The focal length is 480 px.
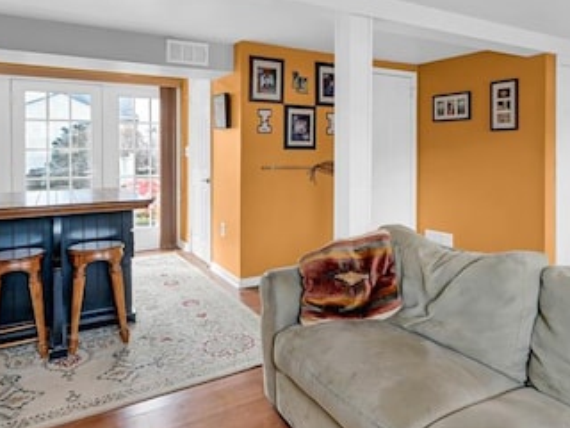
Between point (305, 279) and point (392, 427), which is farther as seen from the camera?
point (305, 279)

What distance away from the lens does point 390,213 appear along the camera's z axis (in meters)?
4.92

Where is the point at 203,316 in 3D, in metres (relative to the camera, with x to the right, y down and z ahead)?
(-0.56, 0.73, 3.76)

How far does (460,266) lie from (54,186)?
15.8ft

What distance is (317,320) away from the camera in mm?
2298

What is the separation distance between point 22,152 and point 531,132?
16.7 ft

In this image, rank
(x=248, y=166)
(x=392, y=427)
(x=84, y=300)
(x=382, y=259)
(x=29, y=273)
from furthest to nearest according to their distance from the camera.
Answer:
(x=248, y=166), (x=84, y=300), (x=29, y=273), (x=382, y=259), (x=392, y=427)

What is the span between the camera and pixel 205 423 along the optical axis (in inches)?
94.9

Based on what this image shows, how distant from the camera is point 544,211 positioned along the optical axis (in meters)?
3.80

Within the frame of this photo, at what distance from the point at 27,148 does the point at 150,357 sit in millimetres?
3373

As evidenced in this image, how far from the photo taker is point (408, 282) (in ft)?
7.58

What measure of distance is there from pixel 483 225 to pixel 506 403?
3.09 m

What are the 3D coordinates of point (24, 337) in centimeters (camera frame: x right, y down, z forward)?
(-159, 74, 337)

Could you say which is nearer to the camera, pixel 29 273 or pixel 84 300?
pixel 29 273

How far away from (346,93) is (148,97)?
12.0 ft

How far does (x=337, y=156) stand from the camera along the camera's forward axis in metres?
2.99

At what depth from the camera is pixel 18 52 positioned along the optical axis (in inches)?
141

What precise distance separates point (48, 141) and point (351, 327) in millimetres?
4545

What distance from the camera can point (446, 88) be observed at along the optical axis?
4.63 m

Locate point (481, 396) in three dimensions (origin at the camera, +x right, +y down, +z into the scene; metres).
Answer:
(0.67, 0.60, 1.61)

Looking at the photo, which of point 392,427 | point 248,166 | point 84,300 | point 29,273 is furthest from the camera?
point 248,166

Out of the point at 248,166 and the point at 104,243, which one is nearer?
the point at 104,243

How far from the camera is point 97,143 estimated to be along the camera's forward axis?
572 cm
